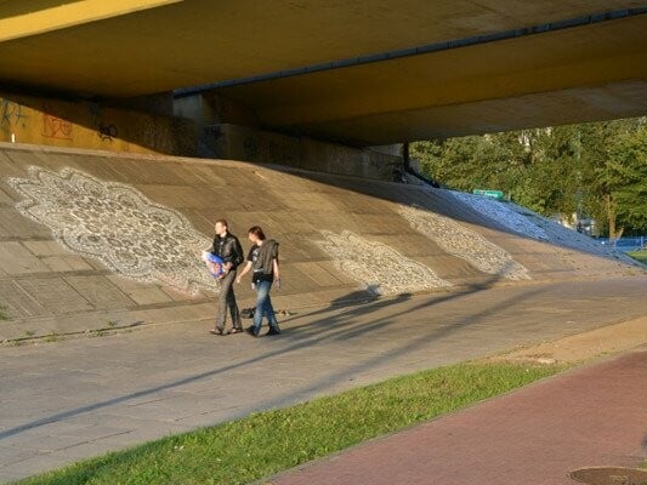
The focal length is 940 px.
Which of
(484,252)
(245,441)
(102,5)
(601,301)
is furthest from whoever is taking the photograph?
(484,252)

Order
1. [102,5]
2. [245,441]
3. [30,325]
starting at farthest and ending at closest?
[102,5] → [30,325] → [245,441]

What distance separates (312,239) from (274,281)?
9855mm

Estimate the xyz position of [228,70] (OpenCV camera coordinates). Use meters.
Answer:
(-2.30, -4.17, 22.91)

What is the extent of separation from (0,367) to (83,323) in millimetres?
3556

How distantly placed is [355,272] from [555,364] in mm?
12048

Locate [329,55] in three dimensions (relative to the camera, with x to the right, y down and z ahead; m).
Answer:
(0.14, -4.21, 21.14)

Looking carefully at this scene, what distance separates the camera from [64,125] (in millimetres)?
25107

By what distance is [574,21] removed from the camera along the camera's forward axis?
2125 cm

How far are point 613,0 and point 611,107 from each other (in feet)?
45.6

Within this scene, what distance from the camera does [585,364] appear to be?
11.0 metres

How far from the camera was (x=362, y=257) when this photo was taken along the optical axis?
2467 centimetres

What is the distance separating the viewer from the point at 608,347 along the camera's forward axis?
12704mm

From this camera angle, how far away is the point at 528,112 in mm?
30643

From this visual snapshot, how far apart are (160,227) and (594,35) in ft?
36.5

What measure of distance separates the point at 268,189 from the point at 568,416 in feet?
65.8

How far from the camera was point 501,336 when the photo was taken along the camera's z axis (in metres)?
14.6

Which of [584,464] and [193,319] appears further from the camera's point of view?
[193,319]

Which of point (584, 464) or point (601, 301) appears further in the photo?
point (601, 301)

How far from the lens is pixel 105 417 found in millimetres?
8379

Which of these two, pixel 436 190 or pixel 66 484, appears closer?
pixel 66 484

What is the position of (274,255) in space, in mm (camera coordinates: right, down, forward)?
(-755, 198, 14650)

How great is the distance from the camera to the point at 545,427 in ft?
25.0
